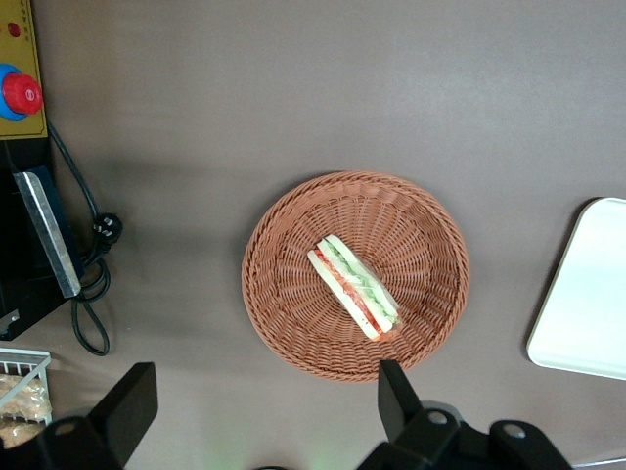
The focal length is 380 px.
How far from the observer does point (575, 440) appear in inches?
24.81

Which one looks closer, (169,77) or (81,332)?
(169,77)

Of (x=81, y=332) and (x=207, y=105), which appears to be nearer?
(x=207, y=105)

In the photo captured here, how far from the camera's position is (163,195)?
0.513 metres

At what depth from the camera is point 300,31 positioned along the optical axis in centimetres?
45.1

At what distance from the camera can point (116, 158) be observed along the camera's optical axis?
49.9 centimetres

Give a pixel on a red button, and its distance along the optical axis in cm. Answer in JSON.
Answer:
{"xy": [20, 94], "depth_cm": 42.4}

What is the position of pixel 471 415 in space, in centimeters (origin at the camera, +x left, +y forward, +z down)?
(-25.6, 61.8, 28.7)

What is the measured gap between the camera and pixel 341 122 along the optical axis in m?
0.481

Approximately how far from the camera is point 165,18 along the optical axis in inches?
17.66

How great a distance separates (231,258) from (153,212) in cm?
12.3

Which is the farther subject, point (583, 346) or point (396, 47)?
point (583, 346)

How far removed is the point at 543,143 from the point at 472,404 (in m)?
0.413

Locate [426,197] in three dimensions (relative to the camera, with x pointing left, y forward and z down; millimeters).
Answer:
(-133, 455, -51)

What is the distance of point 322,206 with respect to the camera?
503 mm

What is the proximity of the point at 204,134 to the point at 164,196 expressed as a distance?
102mm

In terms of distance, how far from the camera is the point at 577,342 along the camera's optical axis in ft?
1.870

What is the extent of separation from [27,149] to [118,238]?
14.9 cm
